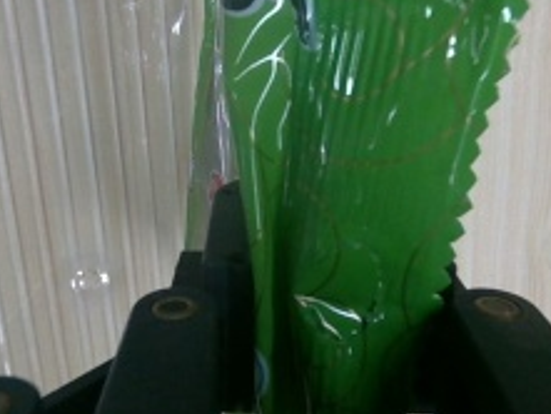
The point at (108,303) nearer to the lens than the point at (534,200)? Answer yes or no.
Yes.
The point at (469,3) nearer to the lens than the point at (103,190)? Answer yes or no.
Yes.
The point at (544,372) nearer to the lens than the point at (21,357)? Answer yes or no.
Yes.
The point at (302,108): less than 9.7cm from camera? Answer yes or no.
Yes.
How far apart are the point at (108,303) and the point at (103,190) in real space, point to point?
5cm.
